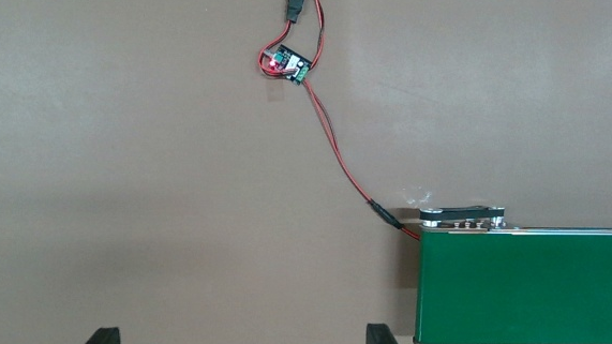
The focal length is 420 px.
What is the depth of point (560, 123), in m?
0.577
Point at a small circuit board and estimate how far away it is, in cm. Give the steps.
Location: (284, 60)
Edge pixels: (273, 55), (306, 74)
Size in pixels = sqrt((306 - 273)**2 + (74 - 55)**2) = 38 px
Real size ~ 5.0 cm
Distance = focal length * real size / size in pixels = 420 * 5.0 / 38 = 55.3 cm
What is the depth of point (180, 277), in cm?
59.2
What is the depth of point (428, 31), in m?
0.561
